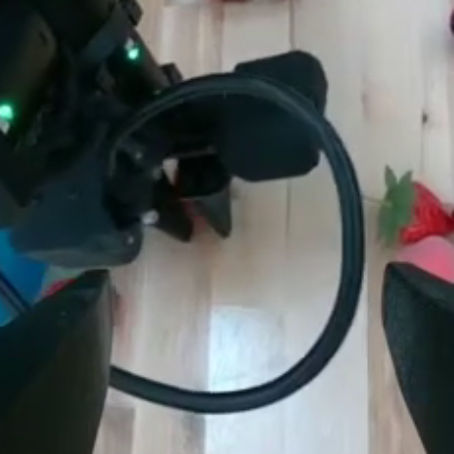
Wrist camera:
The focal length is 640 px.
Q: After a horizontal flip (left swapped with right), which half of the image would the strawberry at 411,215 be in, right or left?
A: Left.
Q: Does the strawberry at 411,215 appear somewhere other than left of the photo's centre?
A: Yes.
